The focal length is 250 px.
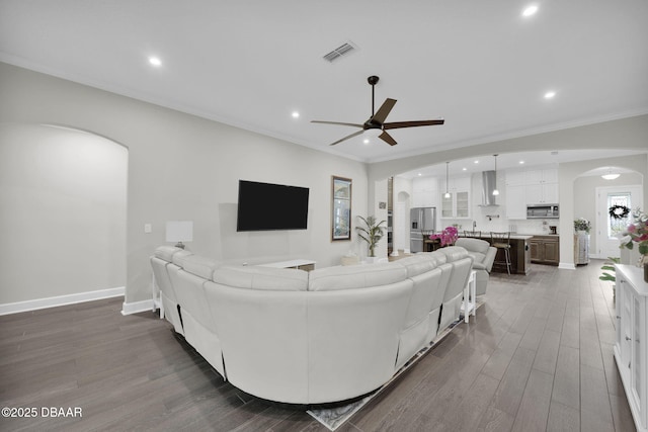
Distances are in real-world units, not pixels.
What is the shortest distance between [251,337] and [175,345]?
5.19ft

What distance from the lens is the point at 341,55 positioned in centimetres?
262

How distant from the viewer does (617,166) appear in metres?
6.21

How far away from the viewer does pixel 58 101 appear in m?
2.97

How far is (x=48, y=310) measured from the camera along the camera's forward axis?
11.6ft

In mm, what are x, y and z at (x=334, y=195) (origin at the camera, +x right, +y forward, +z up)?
(257, 6156, 490)

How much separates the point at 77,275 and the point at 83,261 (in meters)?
0.22

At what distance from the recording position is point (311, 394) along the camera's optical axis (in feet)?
5.25

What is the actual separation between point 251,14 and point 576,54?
318 centimetres

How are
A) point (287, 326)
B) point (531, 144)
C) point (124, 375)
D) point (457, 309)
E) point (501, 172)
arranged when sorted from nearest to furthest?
point (287, 326) → point (124, 375) → point (457, 309) → point (531, 144) → point (501, 172)

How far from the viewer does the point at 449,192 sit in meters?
9.22

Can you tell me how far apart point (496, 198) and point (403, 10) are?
806 centimetres

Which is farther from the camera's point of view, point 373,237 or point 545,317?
point 373,237

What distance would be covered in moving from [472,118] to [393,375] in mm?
4098

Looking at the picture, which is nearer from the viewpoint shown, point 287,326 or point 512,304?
point 287,326

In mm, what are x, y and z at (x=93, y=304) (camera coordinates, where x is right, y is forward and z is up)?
(-3474, 3840, -1329)

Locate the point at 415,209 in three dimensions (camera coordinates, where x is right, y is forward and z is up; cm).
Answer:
(354, 984, 23)

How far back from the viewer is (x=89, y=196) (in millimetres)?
4109

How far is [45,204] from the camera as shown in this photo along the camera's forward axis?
12.2 feet

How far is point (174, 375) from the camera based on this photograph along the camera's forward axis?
2.10 m

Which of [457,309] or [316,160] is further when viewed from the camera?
[316,160]

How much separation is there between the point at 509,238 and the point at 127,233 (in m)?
7.73

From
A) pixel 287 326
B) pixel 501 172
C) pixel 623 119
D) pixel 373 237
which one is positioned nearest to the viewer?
pixel 287 326
